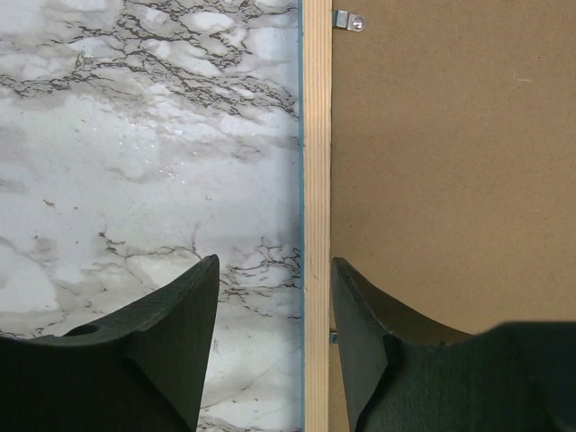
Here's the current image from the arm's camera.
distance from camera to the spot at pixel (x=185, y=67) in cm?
Approx. 18.8 cm

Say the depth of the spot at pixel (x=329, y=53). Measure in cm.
Approx. 17.5 cm

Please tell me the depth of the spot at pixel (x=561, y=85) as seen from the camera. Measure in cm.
Approx. 19.4 cm

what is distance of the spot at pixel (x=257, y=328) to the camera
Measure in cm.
Approx. 22.6 cm

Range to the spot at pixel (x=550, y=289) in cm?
Approx. 22.2 cm

